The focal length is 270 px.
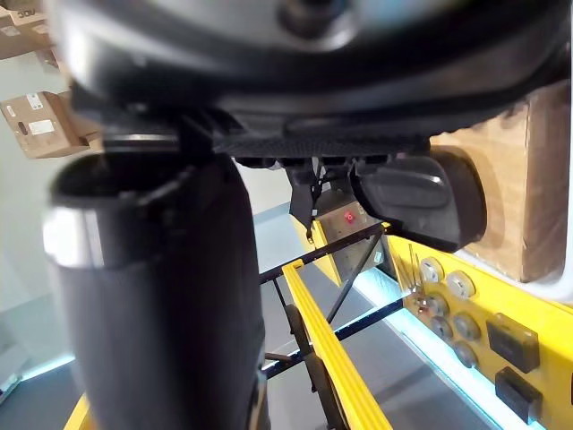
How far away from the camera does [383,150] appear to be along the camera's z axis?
0.243 ft

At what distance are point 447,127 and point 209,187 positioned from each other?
5.4 cm

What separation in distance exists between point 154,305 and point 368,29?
0.176 feet

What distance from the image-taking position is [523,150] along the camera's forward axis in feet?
0.736

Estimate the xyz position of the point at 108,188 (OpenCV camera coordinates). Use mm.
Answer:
(-27, -5, 40)

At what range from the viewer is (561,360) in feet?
2.120

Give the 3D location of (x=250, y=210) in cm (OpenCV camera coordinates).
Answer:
(-1.1, -0.3, 6.9)

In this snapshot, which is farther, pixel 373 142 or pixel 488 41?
pixel 373 142

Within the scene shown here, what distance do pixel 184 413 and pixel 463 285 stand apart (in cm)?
103.8

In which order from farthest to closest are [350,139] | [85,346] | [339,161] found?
[339,161] > [350,139] > [85,346]

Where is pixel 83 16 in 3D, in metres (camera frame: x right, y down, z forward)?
(-0.032, -0.031, 0.039)

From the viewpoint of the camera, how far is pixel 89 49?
4.2 cm

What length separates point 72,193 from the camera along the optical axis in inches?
1.46

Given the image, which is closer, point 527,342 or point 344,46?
point 344,46

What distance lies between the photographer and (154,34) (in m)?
0.040

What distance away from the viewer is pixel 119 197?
0.038 meters

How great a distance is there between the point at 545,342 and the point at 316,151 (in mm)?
942

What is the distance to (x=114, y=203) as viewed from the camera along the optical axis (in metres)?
0.037

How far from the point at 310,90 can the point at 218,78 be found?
1.6cm

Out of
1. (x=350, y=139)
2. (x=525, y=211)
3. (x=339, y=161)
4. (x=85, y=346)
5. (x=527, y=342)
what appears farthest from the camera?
(x=527, y=342)

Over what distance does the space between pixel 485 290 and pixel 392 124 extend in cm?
98.0

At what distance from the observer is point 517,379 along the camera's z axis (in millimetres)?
798
